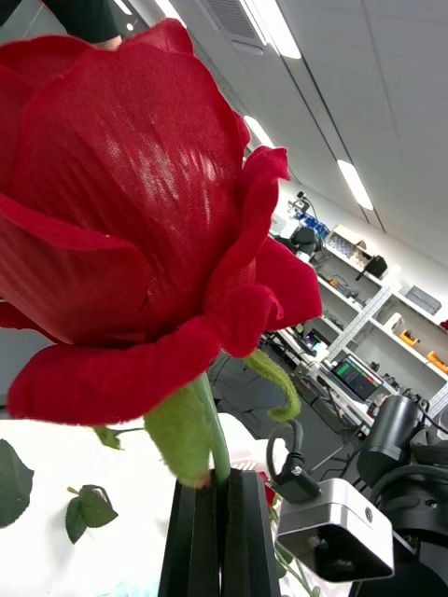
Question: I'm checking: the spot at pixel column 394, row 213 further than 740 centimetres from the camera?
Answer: No.

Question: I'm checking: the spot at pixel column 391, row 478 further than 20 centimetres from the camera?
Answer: Yes.

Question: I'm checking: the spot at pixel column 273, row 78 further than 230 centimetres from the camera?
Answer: Yes.

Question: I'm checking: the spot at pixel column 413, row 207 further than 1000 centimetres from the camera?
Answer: No.

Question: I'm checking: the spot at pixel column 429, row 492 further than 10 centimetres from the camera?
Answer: Yes.

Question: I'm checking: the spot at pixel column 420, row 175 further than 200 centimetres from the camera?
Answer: Yes.

